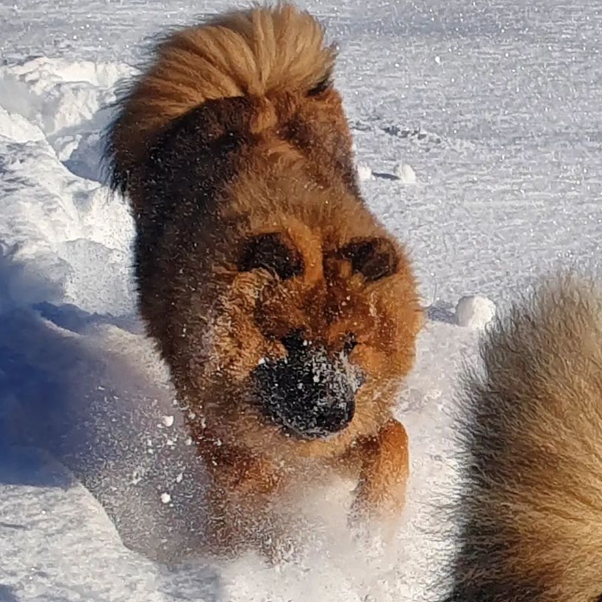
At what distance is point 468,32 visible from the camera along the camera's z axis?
10593 millimetres

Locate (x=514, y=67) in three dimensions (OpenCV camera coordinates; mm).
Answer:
(1725, -1879, 9551)

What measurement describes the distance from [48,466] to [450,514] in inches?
69.9

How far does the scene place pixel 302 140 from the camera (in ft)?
14.7

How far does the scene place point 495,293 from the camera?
18.0ft

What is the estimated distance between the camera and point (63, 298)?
4.90 metres

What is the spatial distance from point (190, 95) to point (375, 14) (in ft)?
21.8

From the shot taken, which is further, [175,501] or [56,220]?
[56,220]

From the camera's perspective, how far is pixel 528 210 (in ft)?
21.6

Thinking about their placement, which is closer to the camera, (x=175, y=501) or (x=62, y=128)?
(x=175, y=501)

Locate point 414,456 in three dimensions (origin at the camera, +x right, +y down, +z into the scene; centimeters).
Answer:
(42, 58, 439)

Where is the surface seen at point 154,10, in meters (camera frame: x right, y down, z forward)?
(-1.28, -2.55, 10.41)

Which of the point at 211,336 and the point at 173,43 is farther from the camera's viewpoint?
the point at 173,43

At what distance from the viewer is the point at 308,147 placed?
4.46 meters

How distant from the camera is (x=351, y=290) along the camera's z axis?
3704 millimetres

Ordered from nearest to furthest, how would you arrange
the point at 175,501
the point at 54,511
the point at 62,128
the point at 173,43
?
the point at 54,511
the point at 175,501
the point at 173,43
the point at 62,128

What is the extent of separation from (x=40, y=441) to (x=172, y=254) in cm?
77

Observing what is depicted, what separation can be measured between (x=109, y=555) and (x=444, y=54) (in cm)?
740

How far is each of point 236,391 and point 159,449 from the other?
1.98 ft

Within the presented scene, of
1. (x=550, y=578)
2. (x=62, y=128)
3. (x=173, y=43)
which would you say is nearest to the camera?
(x=550, y=578)

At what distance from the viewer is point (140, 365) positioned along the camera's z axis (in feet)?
15.7

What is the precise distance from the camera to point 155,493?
4009mm

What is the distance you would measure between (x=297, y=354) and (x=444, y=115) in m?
4.79
